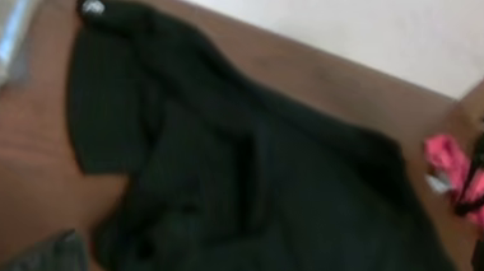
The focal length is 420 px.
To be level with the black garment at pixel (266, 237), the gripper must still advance 24 centimeters.
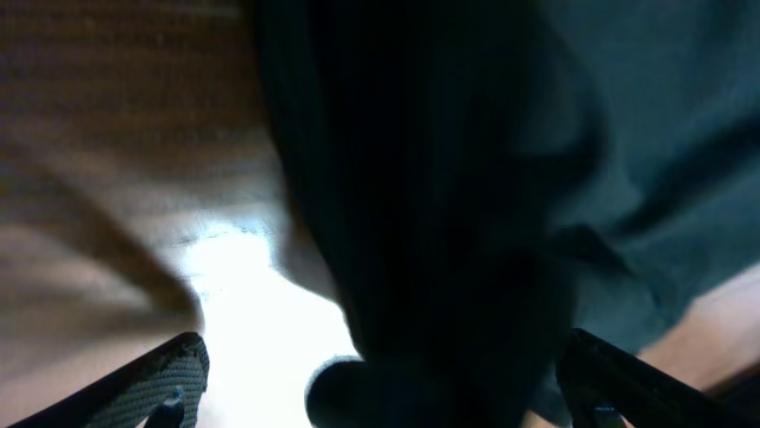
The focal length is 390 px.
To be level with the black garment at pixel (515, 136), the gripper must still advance 4 centimeters.
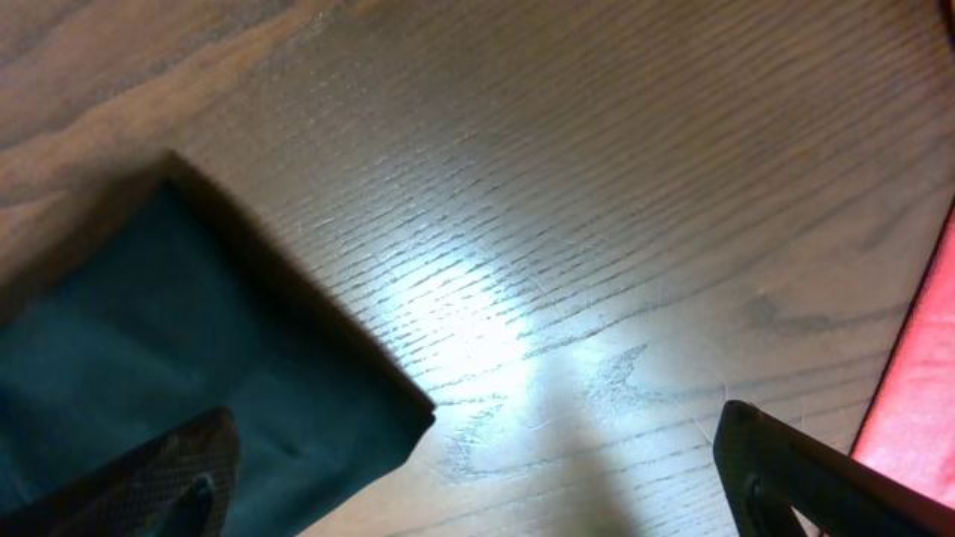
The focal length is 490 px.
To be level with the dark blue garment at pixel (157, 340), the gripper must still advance 10 centimeters.
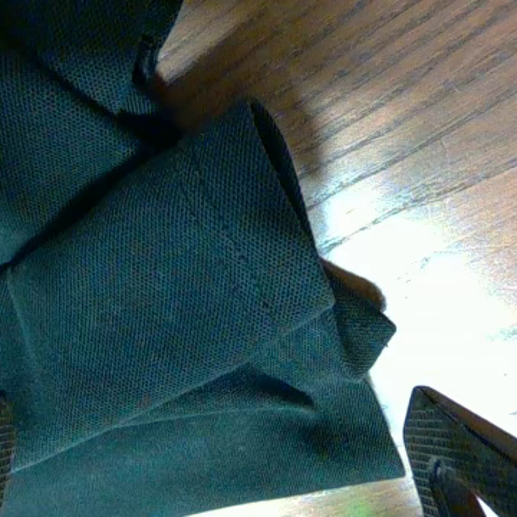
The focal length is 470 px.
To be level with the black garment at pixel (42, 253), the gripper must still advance 4 centimeters.
